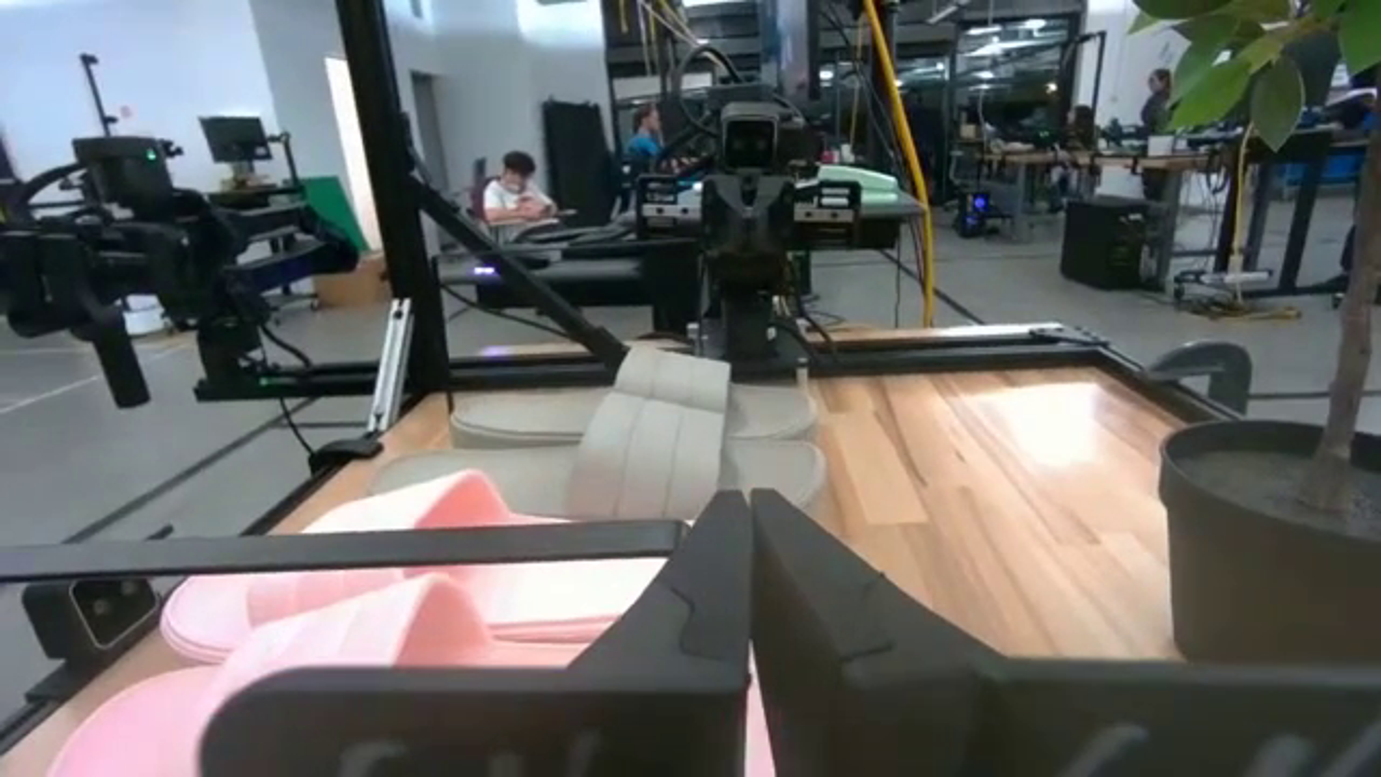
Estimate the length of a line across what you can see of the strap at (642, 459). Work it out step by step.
Actual size ≈ 7.3 cm
Edges: (578, 453), (720, 467)
Apparent size = √((720 − 578)² + (467 − 453)²) = 143 px
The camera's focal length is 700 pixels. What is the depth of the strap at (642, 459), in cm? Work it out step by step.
Depth = focal length × actual size ÷ apparent size = 700 × 7.3 ÷ 143 = 35.7 cm
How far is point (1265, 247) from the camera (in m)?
4.358
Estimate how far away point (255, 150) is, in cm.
515.9
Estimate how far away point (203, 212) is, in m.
0.741
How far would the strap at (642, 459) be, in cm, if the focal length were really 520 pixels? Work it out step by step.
Depth = focal length × actual size ÷ apparent size = 520 × 7.3 ÷ 143 = 26.5 cm
